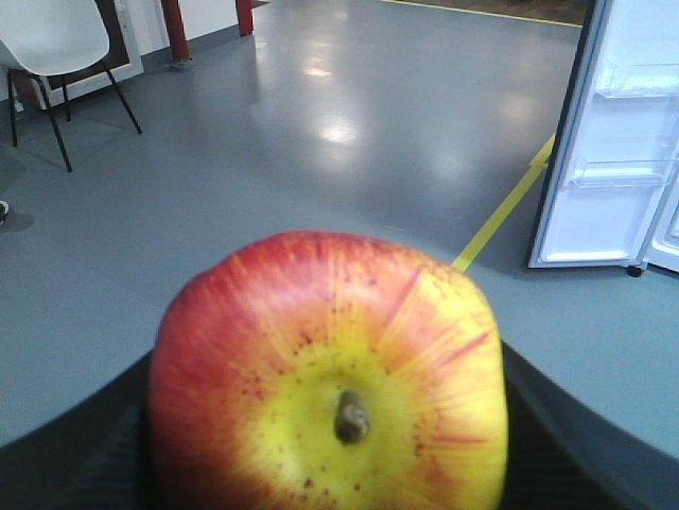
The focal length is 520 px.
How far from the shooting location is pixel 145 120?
301.0 cm

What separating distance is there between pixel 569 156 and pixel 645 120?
0.723ft

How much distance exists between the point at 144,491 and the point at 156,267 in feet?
6.47

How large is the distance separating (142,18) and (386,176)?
82.04 inches

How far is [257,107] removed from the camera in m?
3.13

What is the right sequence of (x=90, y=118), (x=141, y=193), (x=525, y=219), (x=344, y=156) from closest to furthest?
(x=525, y=219)
(x=141, y=193)
(x=344, y=156)
(x=90, y=118)

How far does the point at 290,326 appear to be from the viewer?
0.286 feet

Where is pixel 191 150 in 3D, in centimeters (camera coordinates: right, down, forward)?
(-75.4, -45.4, 271.3)

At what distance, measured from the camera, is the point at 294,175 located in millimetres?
2479

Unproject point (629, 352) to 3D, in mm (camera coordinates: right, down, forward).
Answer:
(864, 337, 1563)

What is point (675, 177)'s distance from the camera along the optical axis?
1594 mm

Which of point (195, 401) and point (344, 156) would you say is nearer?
point (195, 401)

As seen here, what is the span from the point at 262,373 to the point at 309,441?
14 mm

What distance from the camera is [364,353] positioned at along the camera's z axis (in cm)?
8.8

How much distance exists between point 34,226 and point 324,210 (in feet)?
3.93

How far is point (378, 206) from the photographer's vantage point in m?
2.24

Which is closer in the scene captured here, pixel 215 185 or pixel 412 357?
pixel 412 357

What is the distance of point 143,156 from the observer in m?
2.66

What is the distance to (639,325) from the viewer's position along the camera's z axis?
164.8cm

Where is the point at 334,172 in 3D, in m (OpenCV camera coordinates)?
(-0.014, -0.312, 2.486)

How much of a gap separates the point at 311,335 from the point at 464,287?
3.1cm

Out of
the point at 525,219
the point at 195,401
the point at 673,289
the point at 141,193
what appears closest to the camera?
the point at 195,401

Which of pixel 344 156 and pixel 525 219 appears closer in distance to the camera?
pixel 525 219
